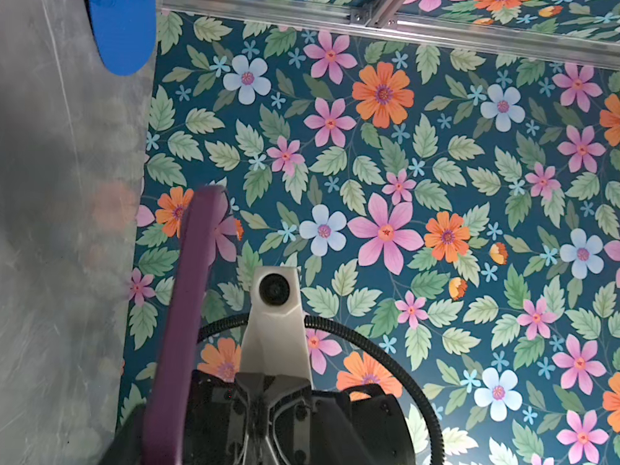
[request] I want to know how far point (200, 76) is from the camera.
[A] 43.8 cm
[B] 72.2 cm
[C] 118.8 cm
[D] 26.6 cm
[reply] B
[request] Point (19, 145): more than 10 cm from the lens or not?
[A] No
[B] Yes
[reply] B
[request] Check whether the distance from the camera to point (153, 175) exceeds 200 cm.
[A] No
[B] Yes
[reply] A
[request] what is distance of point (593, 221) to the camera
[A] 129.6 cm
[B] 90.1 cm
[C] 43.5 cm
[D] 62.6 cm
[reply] B
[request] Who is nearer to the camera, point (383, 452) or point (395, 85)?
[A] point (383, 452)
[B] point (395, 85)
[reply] A
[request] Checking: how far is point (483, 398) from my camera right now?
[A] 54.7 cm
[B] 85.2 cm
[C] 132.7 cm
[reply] B
